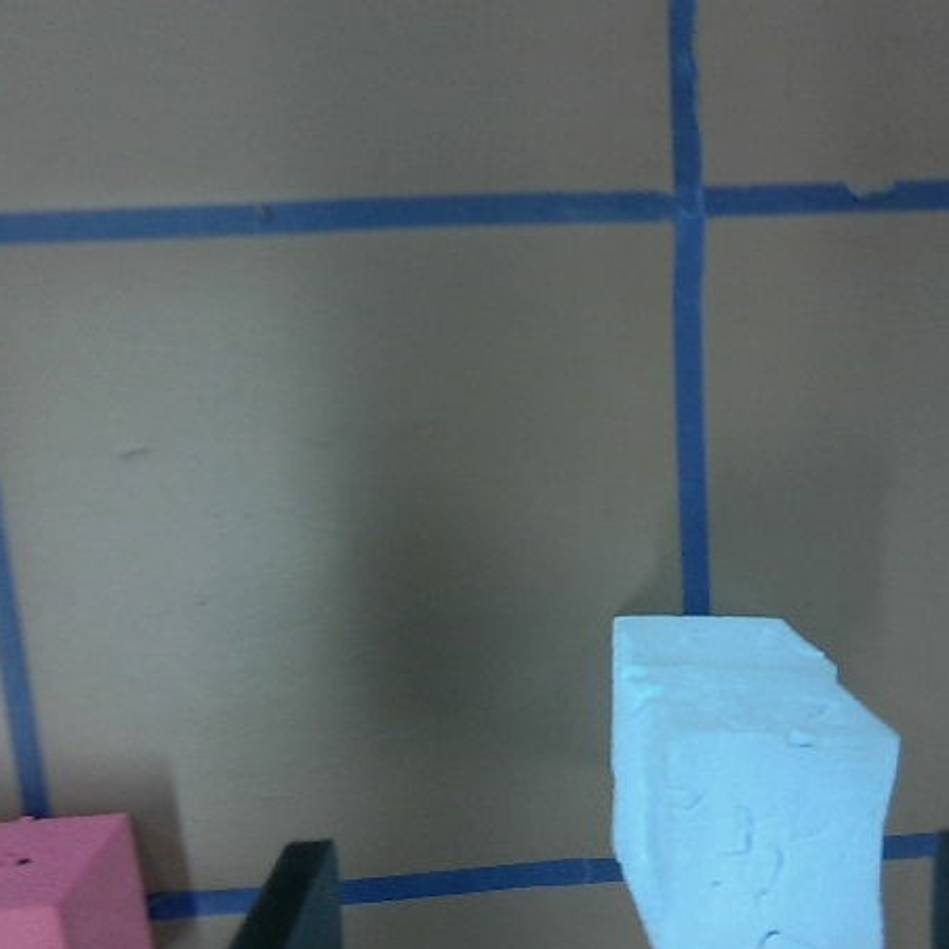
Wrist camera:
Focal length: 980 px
Is the pink cube at 1,922 to the gripper's left or to its right? Reply in plain English.
=> I'd say left.
Is the gripper going to be short of the pink cube at 1,922 even after moving 0.2 metres in the direction it points?
=> no
